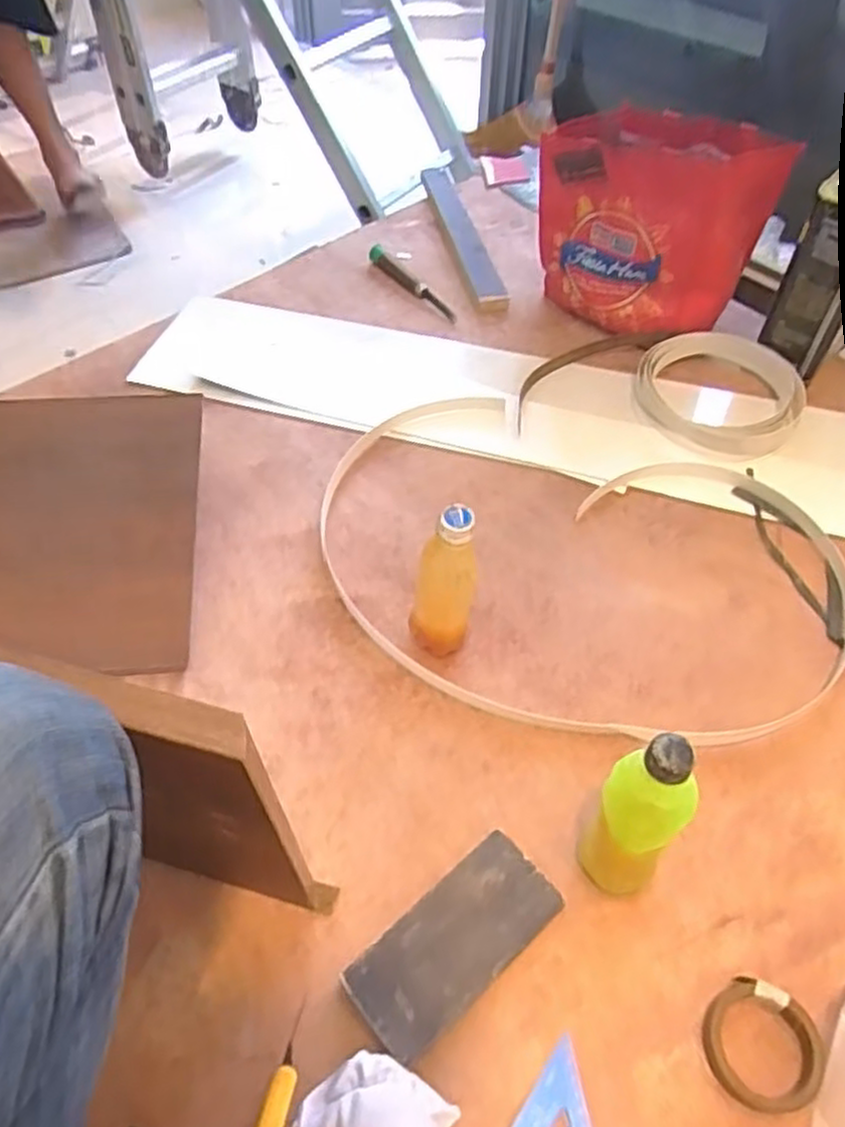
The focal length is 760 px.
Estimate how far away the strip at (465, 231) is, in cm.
122.2
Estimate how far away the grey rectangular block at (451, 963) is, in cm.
60.7
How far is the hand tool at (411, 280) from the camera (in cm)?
114.8
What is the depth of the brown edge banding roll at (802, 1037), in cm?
56.2
